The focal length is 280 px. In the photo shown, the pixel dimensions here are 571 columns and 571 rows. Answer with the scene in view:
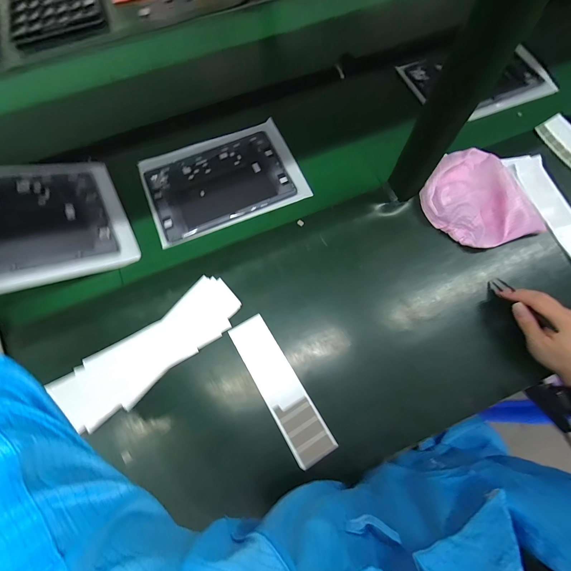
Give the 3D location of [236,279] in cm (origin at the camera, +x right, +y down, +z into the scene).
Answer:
(-8.1, -1.0, 45.8)

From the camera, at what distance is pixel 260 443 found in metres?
0.389

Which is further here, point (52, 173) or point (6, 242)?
point (52, 173)

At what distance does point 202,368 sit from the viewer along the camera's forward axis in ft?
1.382

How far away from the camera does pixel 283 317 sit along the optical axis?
0.446 meters

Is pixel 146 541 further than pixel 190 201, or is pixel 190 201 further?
pixel 190 201

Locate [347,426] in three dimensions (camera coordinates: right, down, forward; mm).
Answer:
(92, 209, 409)

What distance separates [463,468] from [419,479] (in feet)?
0.147

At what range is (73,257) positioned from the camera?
0.449 meters

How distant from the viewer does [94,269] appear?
0.465m

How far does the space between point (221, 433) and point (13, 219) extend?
1.497ft

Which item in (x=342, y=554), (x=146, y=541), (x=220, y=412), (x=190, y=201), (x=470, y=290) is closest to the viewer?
(x=146, y=541)

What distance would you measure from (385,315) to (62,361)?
49.9cm

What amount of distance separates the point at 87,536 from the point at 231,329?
29.5cm

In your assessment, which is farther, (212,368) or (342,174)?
(342,174)

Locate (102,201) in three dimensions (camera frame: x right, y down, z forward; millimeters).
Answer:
(-331, -151, 498)

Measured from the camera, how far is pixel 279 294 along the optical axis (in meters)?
0.455

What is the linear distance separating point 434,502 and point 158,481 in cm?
34.1

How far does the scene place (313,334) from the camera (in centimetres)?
43.4

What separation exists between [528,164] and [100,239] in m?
0.811

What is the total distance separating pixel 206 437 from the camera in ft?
1.304

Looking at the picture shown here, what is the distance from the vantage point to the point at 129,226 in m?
0.499

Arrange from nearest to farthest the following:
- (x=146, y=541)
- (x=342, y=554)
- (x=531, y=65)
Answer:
(x=146, y=541)
(x=342, y=554)
(x=531, y=65)
